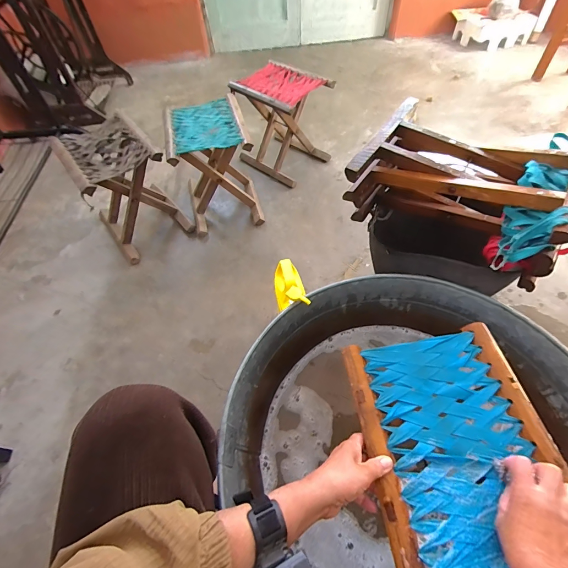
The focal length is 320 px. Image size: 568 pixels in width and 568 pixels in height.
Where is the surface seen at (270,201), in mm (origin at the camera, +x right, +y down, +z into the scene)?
(-50, -307, 1178)

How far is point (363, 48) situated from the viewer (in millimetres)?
1929

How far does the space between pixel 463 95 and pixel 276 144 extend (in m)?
1.095

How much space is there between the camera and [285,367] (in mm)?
719

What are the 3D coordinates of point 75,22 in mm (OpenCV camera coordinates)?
(-920, -1152, 1399)

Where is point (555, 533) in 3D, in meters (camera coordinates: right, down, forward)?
(0.286, 0.263, 0.335)

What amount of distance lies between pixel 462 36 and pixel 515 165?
187.6 centimetres

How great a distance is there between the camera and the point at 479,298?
2.185 ft

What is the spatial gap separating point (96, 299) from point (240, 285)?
1.443 ft

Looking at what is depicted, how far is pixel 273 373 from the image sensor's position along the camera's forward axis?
2.270ft

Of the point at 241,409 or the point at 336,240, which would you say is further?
the point at 336,240

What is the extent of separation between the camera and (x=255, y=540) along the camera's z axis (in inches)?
12.45

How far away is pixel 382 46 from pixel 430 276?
1.910 meters

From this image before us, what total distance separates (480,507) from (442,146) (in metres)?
0.640

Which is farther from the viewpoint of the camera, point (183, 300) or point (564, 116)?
point (564, 116)

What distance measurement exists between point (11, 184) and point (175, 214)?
0.527 m

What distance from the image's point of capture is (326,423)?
0.670 metres

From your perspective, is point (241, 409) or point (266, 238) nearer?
point (241, 409)

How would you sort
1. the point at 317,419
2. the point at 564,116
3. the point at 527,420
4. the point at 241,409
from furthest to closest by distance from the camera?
the point at 564,116 → the point at 317,419 → the point at 241,409 → the point at 527,420

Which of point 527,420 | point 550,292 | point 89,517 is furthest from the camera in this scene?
point 550,292

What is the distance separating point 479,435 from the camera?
1.459 ft

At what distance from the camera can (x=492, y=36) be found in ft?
5.960

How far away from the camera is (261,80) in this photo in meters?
1.120
